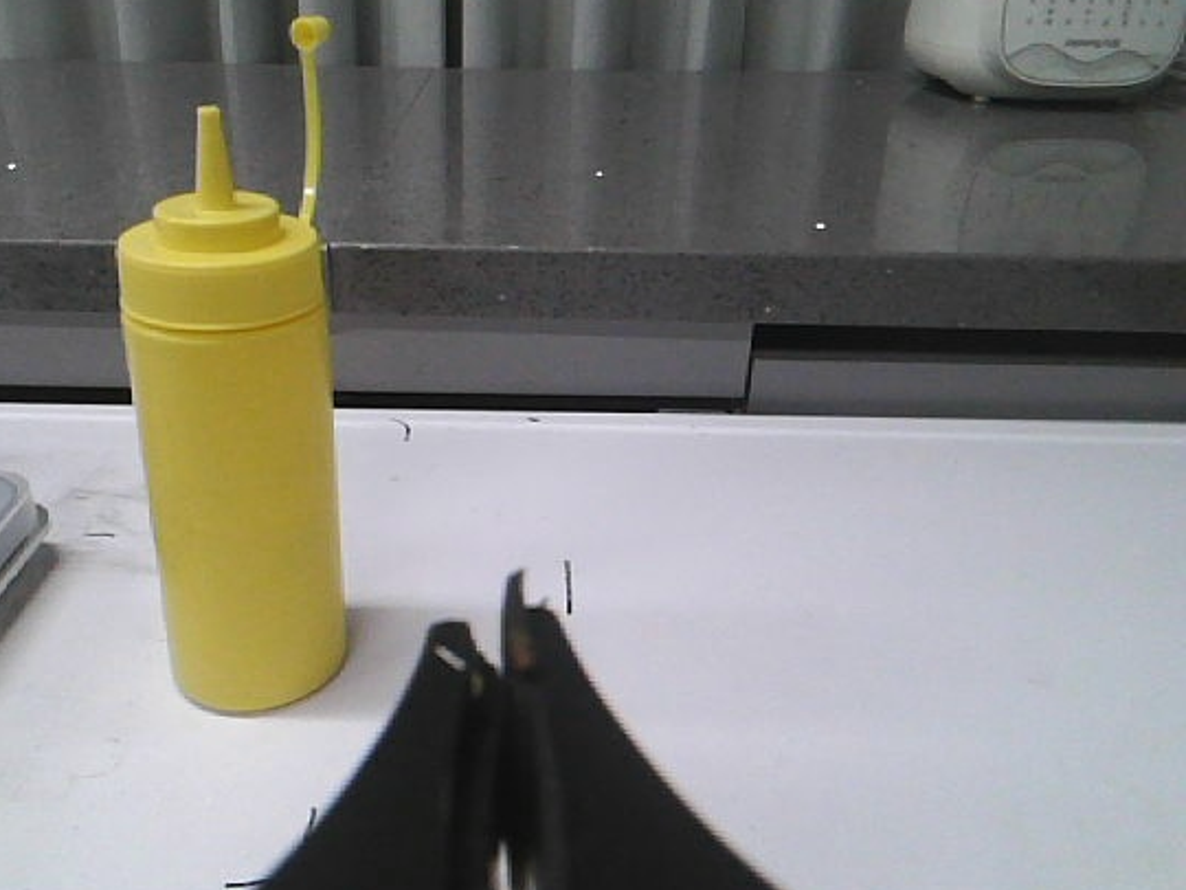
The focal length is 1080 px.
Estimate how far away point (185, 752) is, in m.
0.360
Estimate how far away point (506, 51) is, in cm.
111.6
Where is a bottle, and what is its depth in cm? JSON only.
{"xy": [227, 341], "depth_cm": 31.6}
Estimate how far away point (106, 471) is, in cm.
53.4
